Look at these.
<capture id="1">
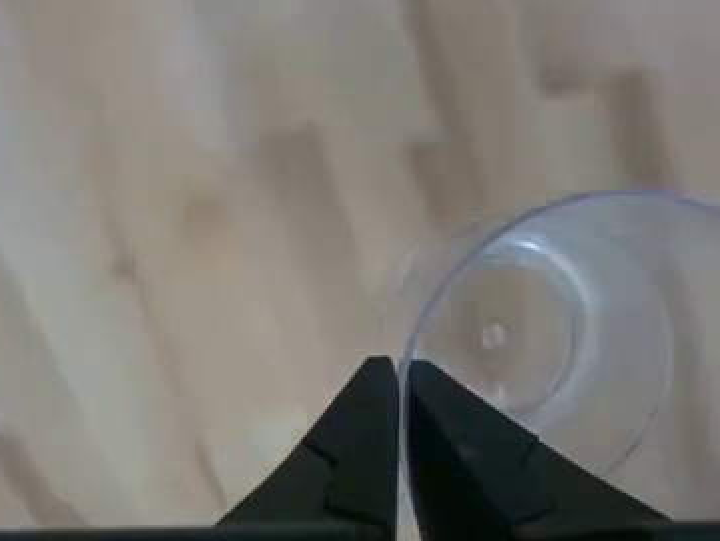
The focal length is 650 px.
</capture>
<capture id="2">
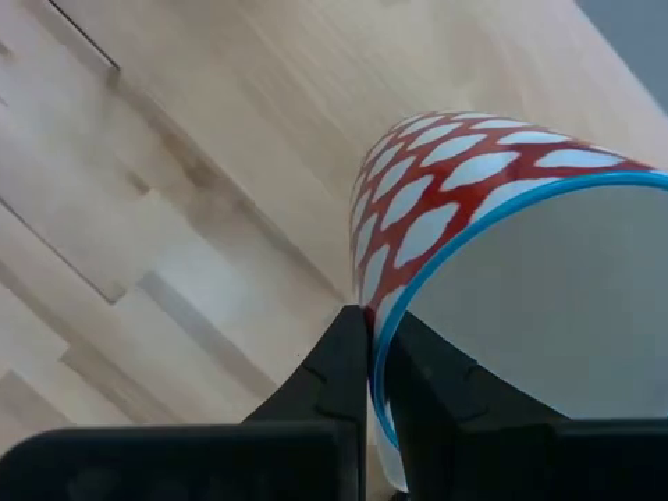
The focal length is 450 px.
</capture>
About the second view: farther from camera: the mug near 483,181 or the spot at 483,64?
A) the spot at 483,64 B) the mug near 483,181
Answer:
A
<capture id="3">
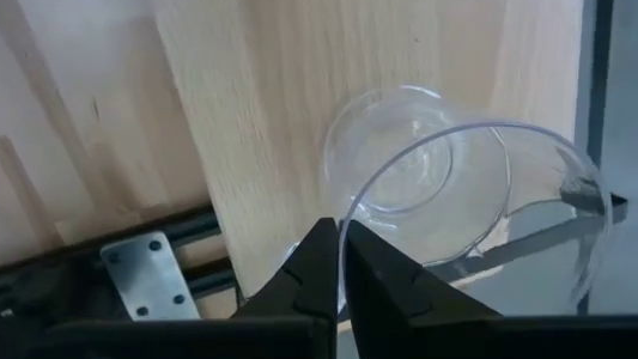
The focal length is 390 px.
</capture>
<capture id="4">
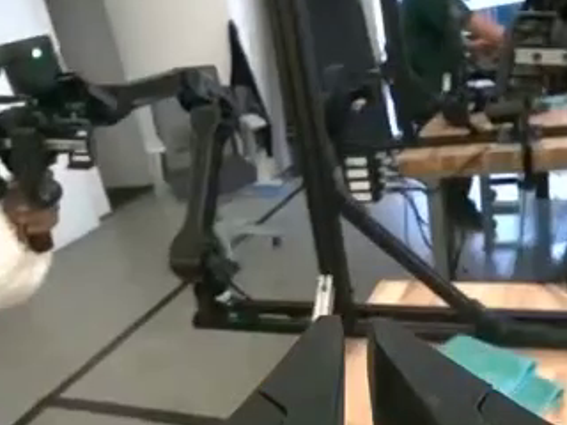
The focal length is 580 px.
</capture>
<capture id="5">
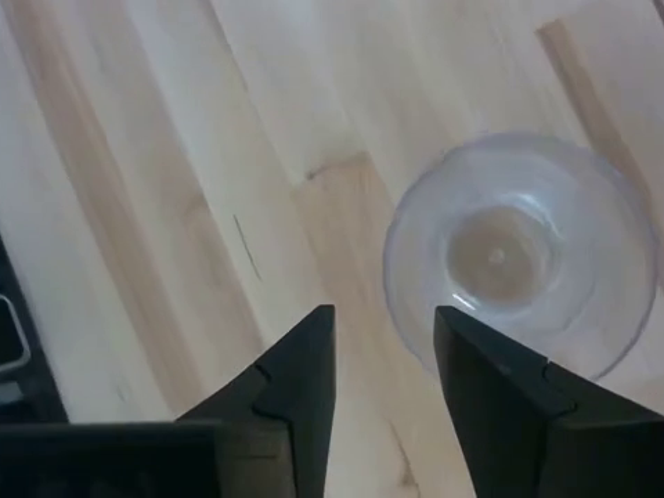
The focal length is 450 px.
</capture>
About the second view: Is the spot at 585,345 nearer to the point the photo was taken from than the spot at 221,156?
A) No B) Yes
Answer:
B
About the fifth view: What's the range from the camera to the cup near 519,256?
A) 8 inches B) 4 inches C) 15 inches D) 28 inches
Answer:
A
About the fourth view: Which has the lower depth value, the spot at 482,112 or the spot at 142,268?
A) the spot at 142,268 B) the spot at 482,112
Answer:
B
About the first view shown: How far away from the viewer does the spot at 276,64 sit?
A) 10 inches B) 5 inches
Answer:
A
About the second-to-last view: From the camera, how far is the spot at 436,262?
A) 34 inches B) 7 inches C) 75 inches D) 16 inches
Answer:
C
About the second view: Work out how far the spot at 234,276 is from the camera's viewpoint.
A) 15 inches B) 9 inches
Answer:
A
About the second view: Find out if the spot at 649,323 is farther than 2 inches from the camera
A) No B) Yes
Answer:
B
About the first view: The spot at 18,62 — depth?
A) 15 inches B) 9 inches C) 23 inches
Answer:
B
